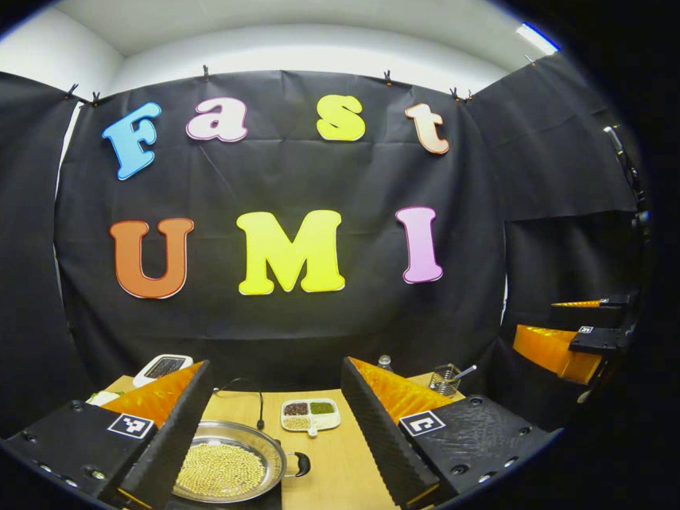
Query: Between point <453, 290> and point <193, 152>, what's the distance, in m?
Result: Looks like 1.031 m.
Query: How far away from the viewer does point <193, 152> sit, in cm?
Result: I'd estimate 65.1 cm.
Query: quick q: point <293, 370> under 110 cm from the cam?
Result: Yep.
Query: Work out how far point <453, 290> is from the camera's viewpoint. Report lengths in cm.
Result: It's 85.4 cm away.
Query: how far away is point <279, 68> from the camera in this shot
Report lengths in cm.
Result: 72.8 cm or so.
